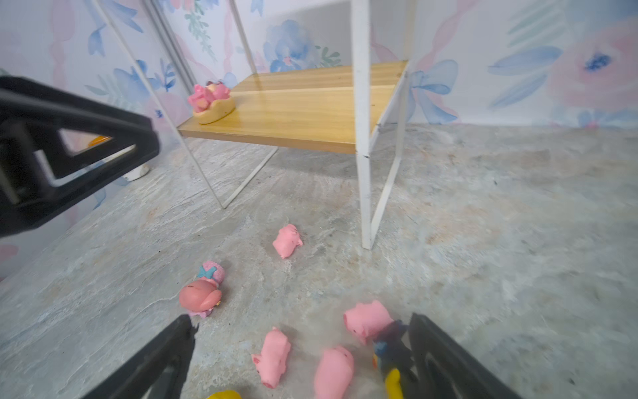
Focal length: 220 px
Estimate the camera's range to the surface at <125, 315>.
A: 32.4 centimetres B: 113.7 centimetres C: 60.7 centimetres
A
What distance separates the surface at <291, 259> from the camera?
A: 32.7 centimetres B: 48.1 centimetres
A
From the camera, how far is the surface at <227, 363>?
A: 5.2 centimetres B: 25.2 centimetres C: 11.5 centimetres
B
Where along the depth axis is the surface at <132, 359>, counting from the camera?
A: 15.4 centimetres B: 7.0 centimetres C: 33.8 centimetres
B
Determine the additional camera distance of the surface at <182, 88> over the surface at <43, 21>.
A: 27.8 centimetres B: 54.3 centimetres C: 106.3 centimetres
A
